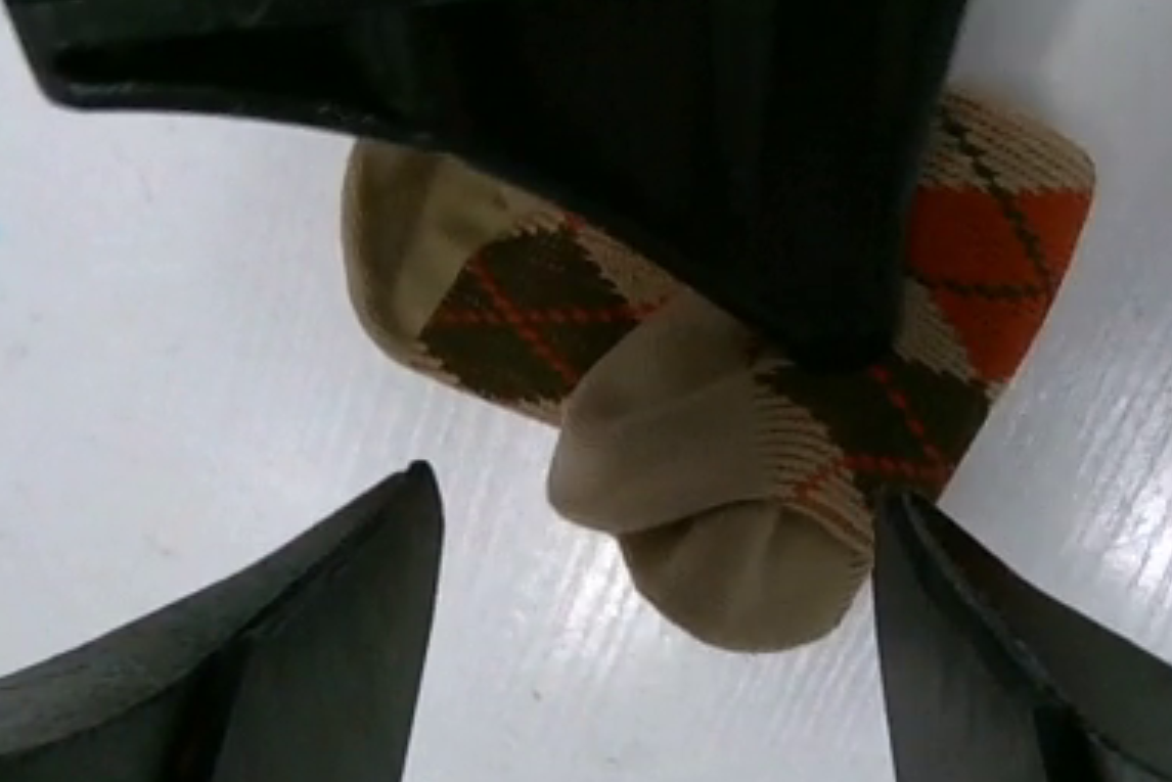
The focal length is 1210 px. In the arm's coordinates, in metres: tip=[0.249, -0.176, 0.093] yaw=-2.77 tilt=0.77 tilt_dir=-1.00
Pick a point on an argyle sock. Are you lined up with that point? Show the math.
Argyle sock: at (731, 467)
Spot straight below the gripper: (704, 462)
Gap right in the image ≈ 0.004 m
Gap up in the image ≈ -0.001 m
Image right, in the arm's axes = (cos(yaw), sin(yaw)) = (cos(-2.77), sin(-2.77)) = (-0.932, -0.363)
Image up, in the arm's axes = (-sin(yaw), cos(yaw)) = (0.363, -0.932)
Move = gap right × image right + gap up × image up = 0.004 × (-0.932, -0.363) + (-0.001) × (0.363, -0.932) = (-0.004, -0.001) m
Target = tip + move = (0.249, -0.176) + (-0.004, -0.001) = (0.245, -0.177) m
Length of the move = √((-0.004)² + (-0.001)²) = 0.004 m
Lined up (within 0.02 m)? 0.004 < 0.02, so yes
